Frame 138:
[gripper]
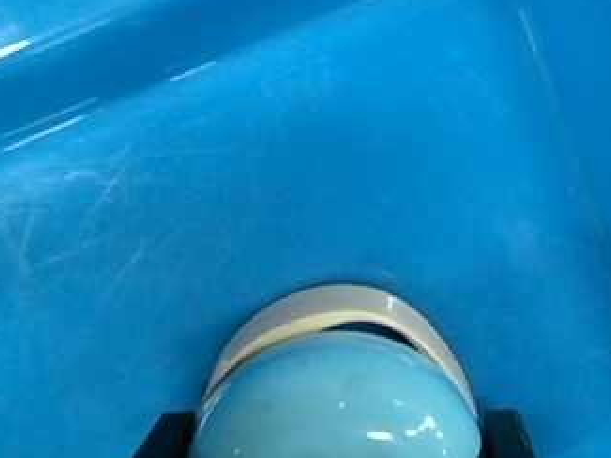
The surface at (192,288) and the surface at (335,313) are 3.3 cm apart.
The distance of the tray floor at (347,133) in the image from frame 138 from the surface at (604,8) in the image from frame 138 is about 5.6 cm.
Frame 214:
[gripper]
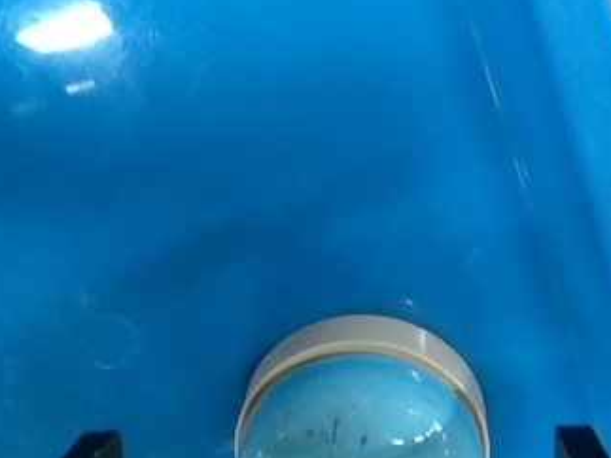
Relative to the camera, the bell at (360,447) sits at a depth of 16.1 cm.
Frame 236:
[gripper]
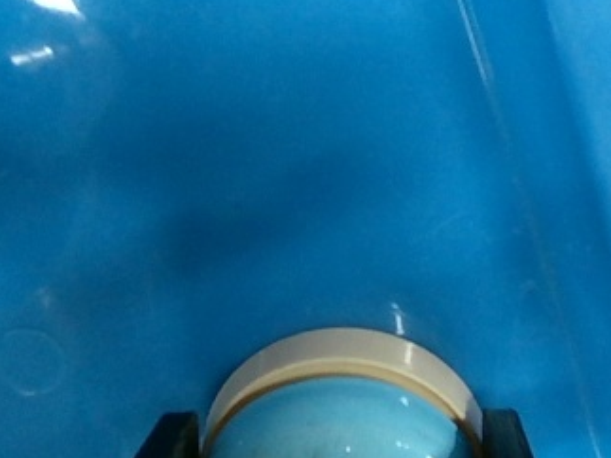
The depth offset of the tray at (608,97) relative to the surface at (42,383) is -6.4 cm.
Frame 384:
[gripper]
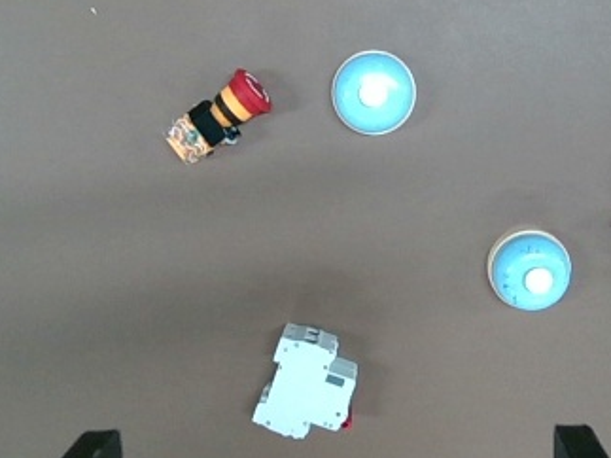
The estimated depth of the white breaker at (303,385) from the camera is 57.2 cm.
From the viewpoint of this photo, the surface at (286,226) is 58.5 cm away.
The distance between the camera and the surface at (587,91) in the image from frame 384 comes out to 53.7 cm.
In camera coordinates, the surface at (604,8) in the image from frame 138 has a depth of 11.6 cm.
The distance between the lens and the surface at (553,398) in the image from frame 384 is 58.9 cm.
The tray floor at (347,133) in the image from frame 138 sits 15.0 cm from the camera.
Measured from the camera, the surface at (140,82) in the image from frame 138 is 14.7 cm away.
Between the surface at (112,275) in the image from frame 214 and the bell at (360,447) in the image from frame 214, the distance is 7.6 cm.
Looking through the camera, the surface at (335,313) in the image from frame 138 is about 14.9 cm away.
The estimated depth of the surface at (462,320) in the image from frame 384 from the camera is 58.5 cm.
